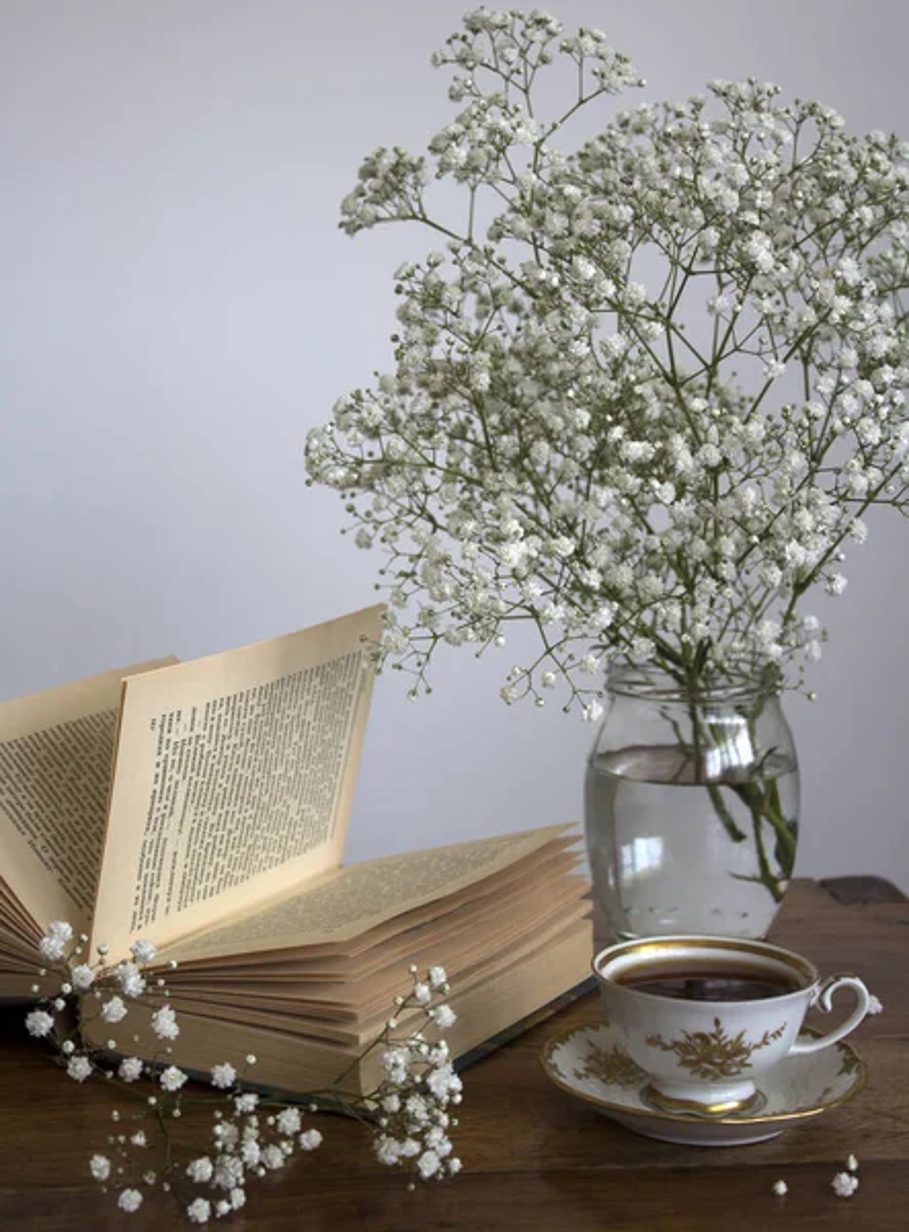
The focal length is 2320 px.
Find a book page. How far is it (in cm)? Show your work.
Location: (364, 896)
Endpoints: (167, 957), (561, 830)
Span in the image = sqrt((561 - 167)^2 + (957 - 830)^2) = 414 px
True span ≈ 18.5 cm
Distance from the camera = focal length * true span / span in the image = 2320 * 18.5 / 414 = 103.7 cm
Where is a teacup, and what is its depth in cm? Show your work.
Location: (713, 1015)
Endpoints: (604, 1011), (864, 1015)
Span in the image = sqrt((864 - 604)^2 + (1015 - 1011)^2) = 260 px
True span ≈ 10.1 cm
Distance from the camera = focal length * true span / span in the image = 2320 * 10.1 / 260 = 90.1 cm
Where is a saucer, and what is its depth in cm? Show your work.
Location: (630, 1109)
Endpoints: (544, 1068), (856, 1093)
Span in the image = sqrt((856 - 544)^2 + (1093 - 1068)^2) = 313 px
True span ≈ 12.5 cm
Distance from the camera = focal length * true span / span in the image = 2320 * 12.5 / 313 = 92.7 cm
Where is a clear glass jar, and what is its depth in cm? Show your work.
Location: (690, 805)
Endpoints: (684, 686), (694, 931)
Span in the image = sqrt((694 - 684)^2 + (931 - 686)^2) = 245 px
True span ≈ 11.1 cm
Distance from the camera = focal length * true span / span in the image = 2320 * 11.1 / 245 = 105.1 cm
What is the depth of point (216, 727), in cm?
99.4
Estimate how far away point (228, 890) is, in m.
1.039
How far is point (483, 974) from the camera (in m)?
1.002
